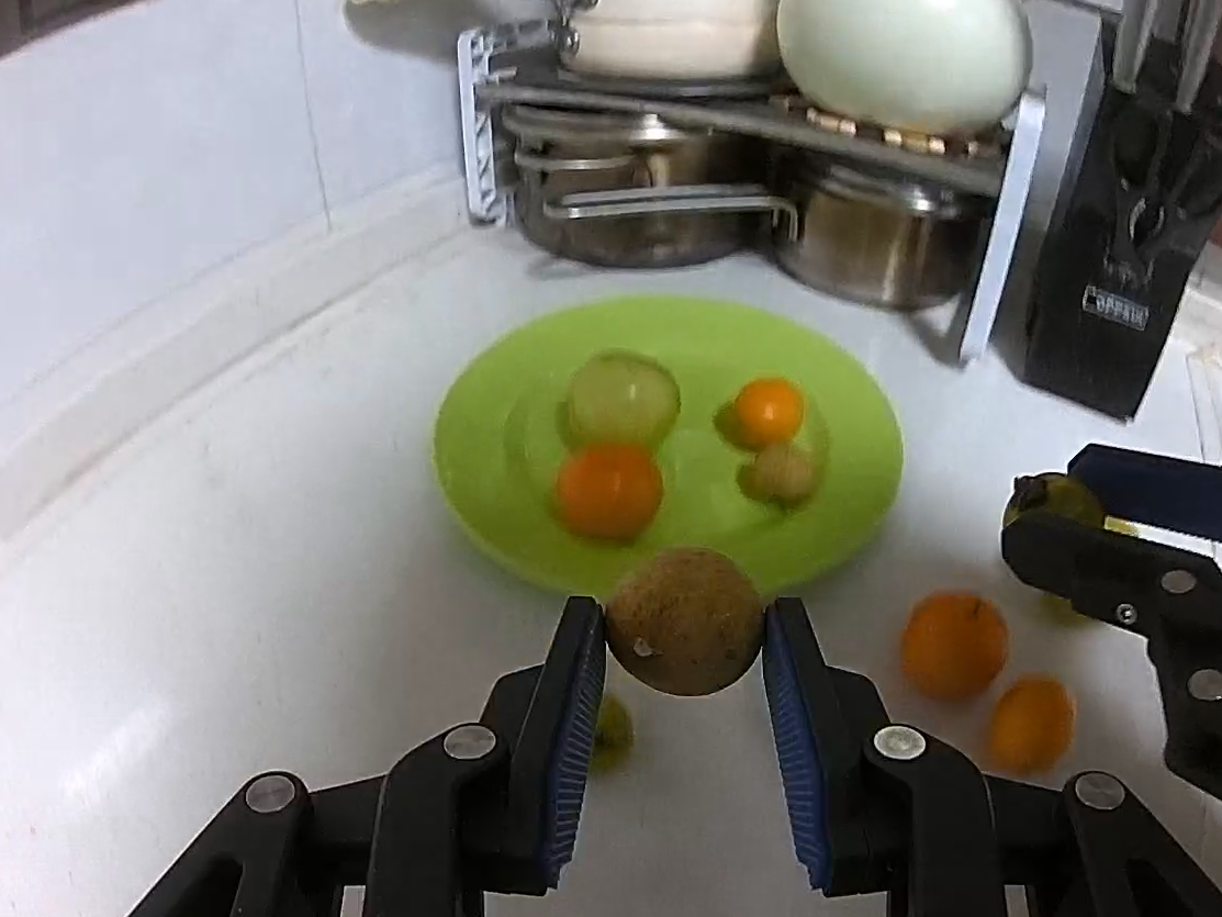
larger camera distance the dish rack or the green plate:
the dish rack
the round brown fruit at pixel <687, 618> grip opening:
1.0 inches
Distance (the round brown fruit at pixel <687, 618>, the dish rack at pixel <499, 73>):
18.7 inches
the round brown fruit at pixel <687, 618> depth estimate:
4.4 inches
